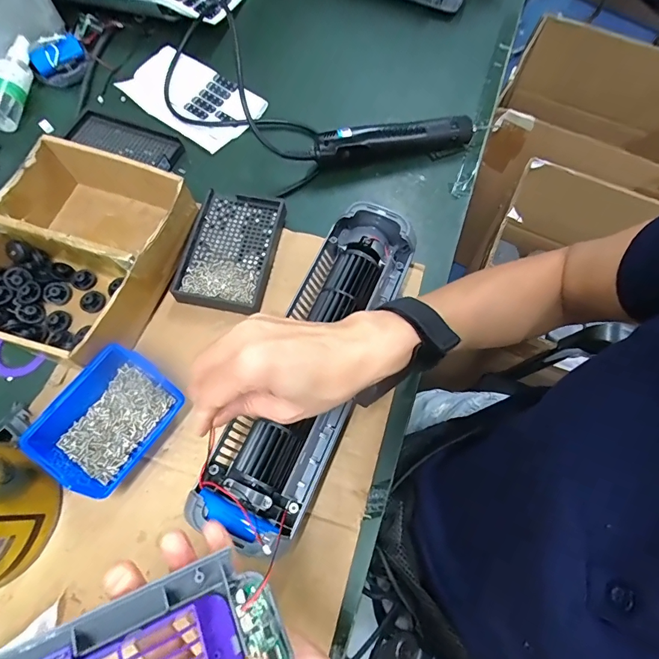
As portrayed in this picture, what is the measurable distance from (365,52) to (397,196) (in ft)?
1.475

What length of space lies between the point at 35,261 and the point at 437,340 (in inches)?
16.45

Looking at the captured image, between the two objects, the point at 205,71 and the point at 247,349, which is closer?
the point at 247,349

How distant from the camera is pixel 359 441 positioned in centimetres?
37.6

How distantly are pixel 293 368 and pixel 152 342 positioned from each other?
23.7 cm

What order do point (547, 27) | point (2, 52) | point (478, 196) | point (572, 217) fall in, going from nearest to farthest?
point (2, 52) → point (572, 217) → point (478, 196) → point (547, 27)

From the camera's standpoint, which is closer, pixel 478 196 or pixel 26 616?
pixel 26 616

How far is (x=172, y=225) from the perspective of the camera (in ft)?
1.342

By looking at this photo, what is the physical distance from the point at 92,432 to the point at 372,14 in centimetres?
77.6

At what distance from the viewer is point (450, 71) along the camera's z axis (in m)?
0.708

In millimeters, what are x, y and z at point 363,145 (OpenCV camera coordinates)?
(40, -217, 475)

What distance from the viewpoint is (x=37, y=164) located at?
0.425m

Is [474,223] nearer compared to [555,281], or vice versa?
[555,281]

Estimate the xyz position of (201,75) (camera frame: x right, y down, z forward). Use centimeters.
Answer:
(-17.5, -34.8, 55.3)

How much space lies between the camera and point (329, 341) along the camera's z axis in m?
0.257

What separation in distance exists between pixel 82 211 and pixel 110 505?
0.318 metres

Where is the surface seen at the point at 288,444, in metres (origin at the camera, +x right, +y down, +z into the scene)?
(-0.033, 0.092, 0.323)

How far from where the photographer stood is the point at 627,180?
2.744 ft

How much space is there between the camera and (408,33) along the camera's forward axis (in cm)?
69.5

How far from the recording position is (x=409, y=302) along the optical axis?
0.293m

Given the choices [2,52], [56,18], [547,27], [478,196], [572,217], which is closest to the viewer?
[2,52]

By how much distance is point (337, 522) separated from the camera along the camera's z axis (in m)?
0.346

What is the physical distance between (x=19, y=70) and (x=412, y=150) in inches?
20.31
